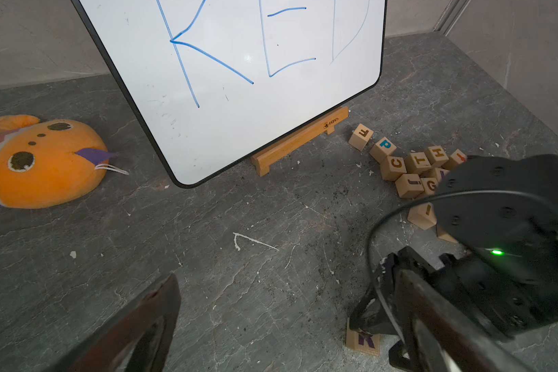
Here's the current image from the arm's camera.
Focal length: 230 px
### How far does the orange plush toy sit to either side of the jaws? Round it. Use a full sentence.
To line the gripper up with the orange plush toy, it needs to move 28 centimeters to the left.

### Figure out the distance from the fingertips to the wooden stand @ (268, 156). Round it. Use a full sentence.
The wooden stand @ (268, 156) is located 25 centimeters from the end effector's fingertips.

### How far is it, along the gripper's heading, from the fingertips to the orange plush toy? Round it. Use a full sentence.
The approach depth from the fingertips to the orange plush toy is about 16 centimeters.

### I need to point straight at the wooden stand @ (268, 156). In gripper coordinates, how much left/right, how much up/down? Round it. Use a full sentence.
Aligning the claw with the wooden stand @ (268, 156) in the gripper frame takes 3 centimeters to the left and 6 centimeters down.

